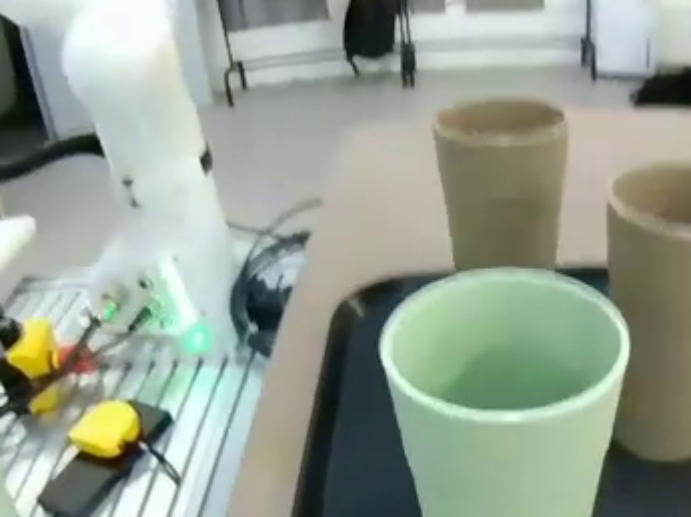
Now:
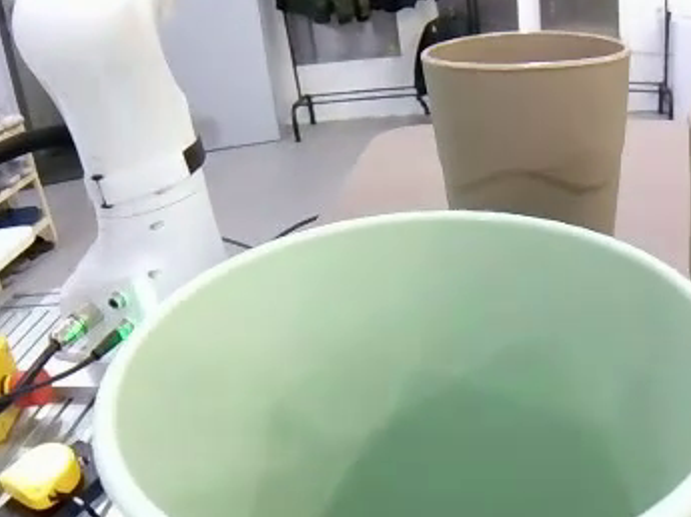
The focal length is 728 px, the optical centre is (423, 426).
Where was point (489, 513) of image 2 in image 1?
[518, 402]
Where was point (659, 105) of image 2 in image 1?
[583, 56]
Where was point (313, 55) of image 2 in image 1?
[243, 22]
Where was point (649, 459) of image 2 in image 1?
[591, 371]
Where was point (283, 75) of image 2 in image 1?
[214, 43]
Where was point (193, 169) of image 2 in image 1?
[206, 171]
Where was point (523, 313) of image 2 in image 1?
[535, 313]
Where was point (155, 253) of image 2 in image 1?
[177, 241]
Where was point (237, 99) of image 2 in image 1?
hidden
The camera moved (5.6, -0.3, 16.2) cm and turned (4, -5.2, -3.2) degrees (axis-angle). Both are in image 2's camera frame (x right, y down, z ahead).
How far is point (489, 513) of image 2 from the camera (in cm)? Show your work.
Match in image 1: (518, 402)
Lens distortion: small
Without the rotation = (518, 402) rotated by (-4, 5.2, 3.2) degrees = (586, 460)
Parallax in x = 586 - 489 = 97 px
Pixels from centre = 586 - 423 = 163 px
Depth = (focal length * move right - pixels from centre * move ahead) / parallax = (728 * 5.6 - 163 * 16.2) / 97 = (4076.8 - 2640.6) / 97 = 1436.2 / 97 = 14.8 cm
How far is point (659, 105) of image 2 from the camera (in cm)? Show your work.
Match in image 1: (583, 56)
Lens distortion: too large to triangulate
Depth by eye: about 359.5 cm
